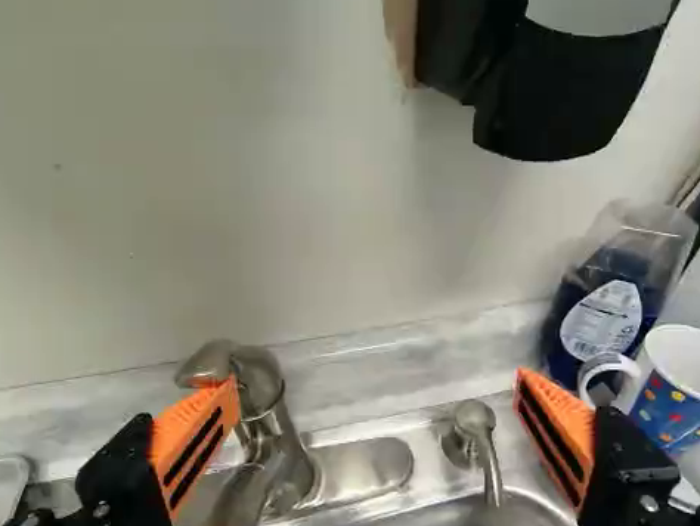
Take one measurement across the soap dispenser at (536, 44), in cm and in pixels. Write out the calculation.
Actual size ≈ 13.2 cm
Edge pixels: (417, 44), (659, 44)
Size in pixels = 659 − 417 = 242 px
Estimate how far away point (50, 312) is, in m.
0.297
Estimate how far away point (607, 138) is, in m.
0.202
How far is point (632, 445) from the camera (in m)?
0.116
